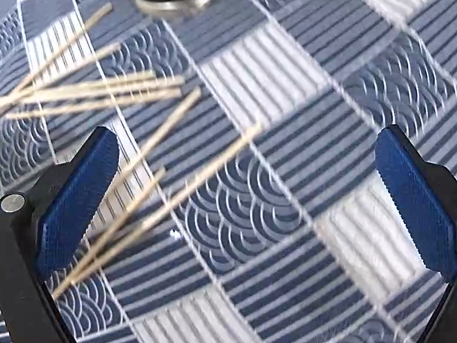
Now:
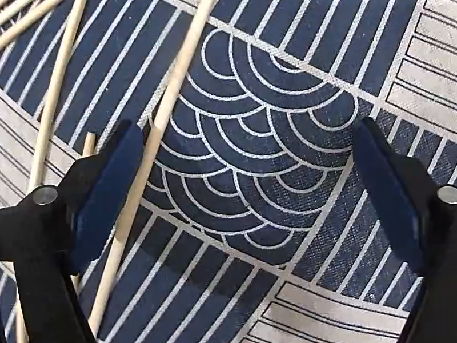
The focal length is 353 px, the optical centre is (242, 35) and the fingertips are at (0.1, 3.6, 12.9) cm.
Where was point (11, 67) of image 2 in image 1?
[138, 117]
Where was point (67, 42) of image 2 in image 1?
[172, 120]
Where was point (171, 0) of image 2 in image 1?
[237, 126]
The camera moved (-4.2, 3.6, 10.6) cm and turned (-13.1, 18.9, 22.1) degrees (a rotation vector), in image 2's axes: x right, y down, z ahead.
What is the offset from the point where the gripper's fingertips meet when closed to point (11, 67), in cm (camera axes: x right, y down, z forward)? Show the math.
Same point in image 1: (138, 117)
Lens distortion: too large to triangulate
Depth by eye ≈ 13.5 cm
Right of the camera ≈ -10.5 cm
Down from the camera ≈ 1.4 cm
Offset = (right, down, depth) - fingertips = (-10.5, 1.4, 13.5) - (0.1, 3.6, 12.9) = (-10.6, -2.2, 0.6) cm
Between the fingers? no
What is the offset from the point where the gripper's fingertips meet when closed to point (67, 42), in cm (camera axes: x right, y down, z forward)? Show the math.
Same point in image 1: (172, 120)
Lens distortion: too large to triangulate
Depth by eye ≈ 13.5 cm
Right of the camera ≈ -7.4 cm
Down from the camera ≈ 0.3 cm
Offset = (right, down, depth) - fingertips = (-7.4, 0.3, 13.5) - (0.1, 3.6, 12.9) = (-7.5, -3.3, 0.6) cm
Between the fingers? no
